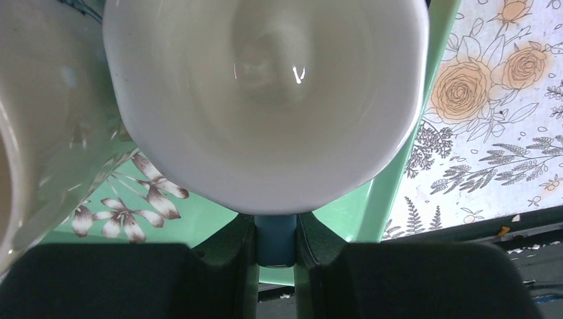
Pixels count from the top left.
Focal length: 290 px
### Find the distance between the green tray at (392, 180) and the camera. Roughly is fine.
20 centimetres

### Has the mug at (265, 100) got more than 20 centimetres of space between it and the camera?
no

### Measure the straight-line distance from the mug at (265, 100) to the green tray at (392, 180). Roughly is fine.
15 centimetres

### please estimate depth for the surface at (492, 143)
Roughly is fine.
20 centimetres

### What distance separates the surface at (381, 70) from the camera? Roughly is fine.
8 centimetres

### Which sits further from the lens, the surface at (454, 129) or the surface at (301, 141)?
the surface at (454, 129)

